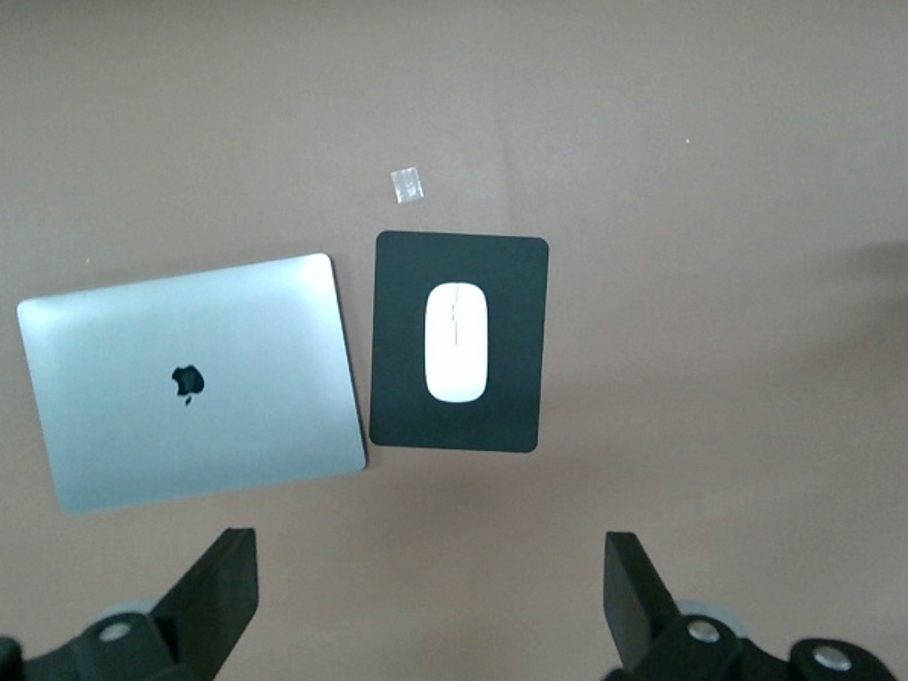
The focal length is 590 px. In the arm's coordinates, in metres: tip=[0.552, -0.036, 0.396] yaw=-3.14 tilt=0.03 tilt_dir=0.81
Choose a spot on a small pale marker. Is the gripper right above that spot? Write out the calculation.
Small pale marker: pixel (410, 185)
Spot straight below the gripper: (467, 342)
Gap right in the image ≈ -0.050 m
Gap up in the image ≈ 0.148 m
Image right, in the arm's axes = (cos(yaw), sin(yaw)) = (cos(-3.14), sin(-3.14)) = (-1.000, -0.002)
Image up, in the arm's axes = (-sin(yaw), cos(yaw)) = (0.002, -1.000)
Move = gap right × image right + gap up × image up = -0.050 × (-1.000, -0.002) + 0.148 × (0.002, -1.000) = (0.050, -0.148) m
Goal = tip + move = (0.552, -0.036) + (0.050, -0.148) = (0.602, -0.184) m
Distance to move = √(0.050² + (-0.148)²) = 0.156 m
Lined up (within 0.02 m)? 0.156 ≥ 0.02, so no
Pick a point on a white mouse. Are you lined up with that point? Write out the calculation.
White mouse: pixel (454, 340)
Spot straight below the gripper: (467, 342)
Gap right in the image ≈ -0.012 m
Gap up in the image ≈ 0.002 m
Image right, in the arm's axes = (cos(yaw), sin(yaw)) = (cos(-3.14), sin(-3.14)) = (-1.000, -0.002)
Image up, in the arm's axes = (-sin(yaw), cos(yaw)) = (0.002, -1.000)
Move = gap right × image right + gap up × image up = -0.012 × (-1.000, -0.002) + 0.002 × (0.002, -1.000) = (0.012, -0.002) m
Goal = tip + move = (0.552, -0.036) + (0.012, -0.002) = (0.564, -0.038) m
Distance to move = √(0.012² + (-0.002)²) = 0.012 m
Lined up (within 0.02 m)? 0.012 < 0.02, so yes
